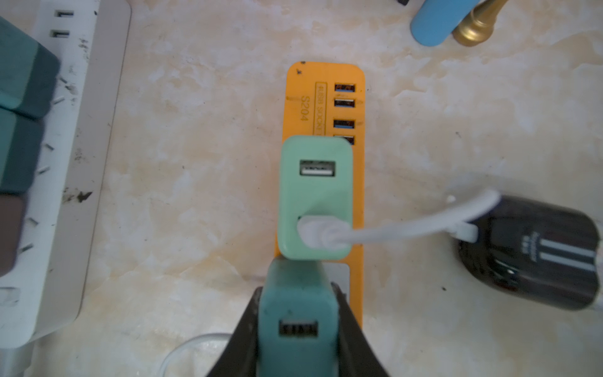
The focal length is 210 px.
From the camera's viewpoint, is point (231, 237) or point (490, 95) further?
point (490, 95)

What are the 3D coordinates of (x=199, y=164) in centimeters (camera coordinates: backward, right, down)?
(-15.2, -6.8, -1.1)

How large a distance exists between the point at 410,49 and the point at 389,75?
1.16 inches

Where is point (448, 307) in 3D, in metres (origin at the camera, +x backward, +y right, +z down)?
(-0.141, 0.103, 0.079)

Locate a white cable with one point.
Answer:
(407, 230)

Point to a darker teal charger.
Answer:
(296, 313)

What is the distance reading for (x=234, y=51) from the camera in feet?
0.546

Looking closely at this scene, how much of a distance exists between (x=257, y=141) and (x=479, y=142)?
0.551 ft

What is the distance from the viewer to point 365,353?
64 mm

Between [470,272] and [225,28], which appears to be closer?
[470,272]

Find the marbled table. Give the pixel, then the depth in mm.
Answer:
(195, 195), 148 mm

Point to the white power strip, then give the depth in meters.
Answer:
[75,130], 0.129 meters

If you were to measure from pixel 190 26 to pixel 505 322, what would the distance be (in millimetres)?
304

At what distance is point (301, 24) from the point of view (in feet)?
0.564

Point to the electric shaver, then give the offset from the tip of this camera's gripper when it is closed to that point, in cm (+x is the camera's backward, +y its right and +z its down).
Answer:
(528, 258), offset (-2.1, 12.9, -1.1)

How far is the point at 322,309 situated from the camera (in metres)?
0.068

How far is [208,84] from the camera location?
0.162 m

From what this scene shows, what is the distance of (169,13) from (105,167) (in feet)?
0.405

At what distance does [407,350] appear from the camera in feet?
0.447

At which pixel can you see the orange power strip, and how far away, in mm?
(303, 97), 129 mm

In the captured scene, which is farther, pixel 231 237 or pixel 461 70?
pixel 461 70

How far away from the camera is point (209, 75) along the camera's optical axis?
6.41 inches

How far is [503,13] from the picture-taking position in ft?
0.584
